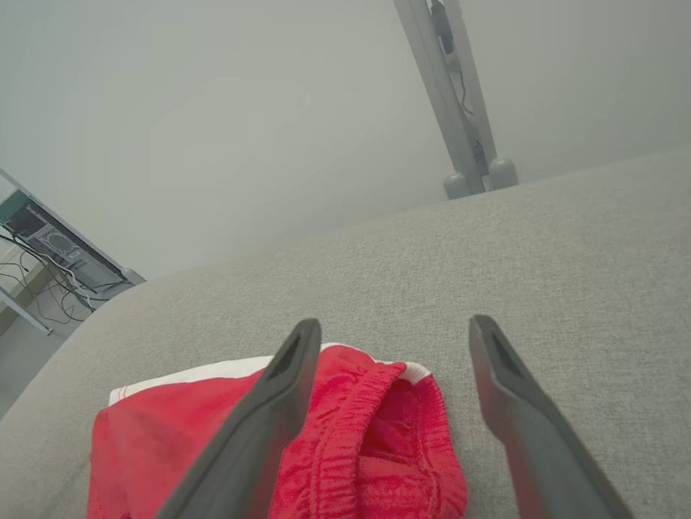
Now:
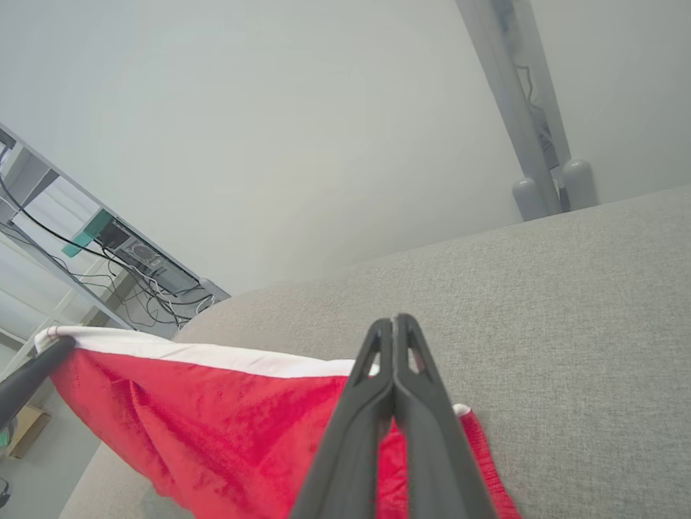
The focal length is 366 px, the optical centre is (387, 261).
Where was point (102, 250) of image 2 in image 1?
[12, 237]
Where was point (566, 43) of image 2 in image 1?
[492, 44]
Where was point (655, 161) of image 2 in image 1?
[569, 160]
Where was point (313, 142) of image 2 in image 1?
[250, 124]
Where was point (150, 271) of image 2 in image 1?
[67, 264]
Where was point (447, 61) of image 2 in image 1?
[384, 52]
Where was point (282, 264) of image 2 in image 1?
[214, 253]
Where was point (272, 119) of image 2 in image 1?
[207, 96]
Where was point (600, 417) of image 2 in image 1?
hidden
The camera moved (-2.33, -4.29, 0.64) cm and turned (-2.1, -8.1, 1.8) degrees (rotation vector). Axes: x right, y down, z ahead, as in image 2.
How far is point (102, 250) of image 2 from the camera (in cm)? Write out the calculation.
In image 1: (12, 237)
Lens distortion: too large to triangulate
Depth by eye ≈ 120.8 cm
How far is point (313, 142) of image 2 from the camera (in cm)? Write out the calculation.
In image 1: (250, 124)
Lens distortion: small
Corrected for the turn = (250, 124) rotated by (2.1, 8.1, -1.8) degrees = (301, 118)
Parallax in y = 118 − 142 = -24 px
Pixels from centre = 118 − 261 = -143 px
Depth = (focal length × move down − pixels from centre × move ahead) / parallax = (366 × (-4.29) − (-143) × 0.64) / (-24) = (-1570.14 − (-91.52)) / (-24) = -1478.62 / (-24) = 61.6 cm
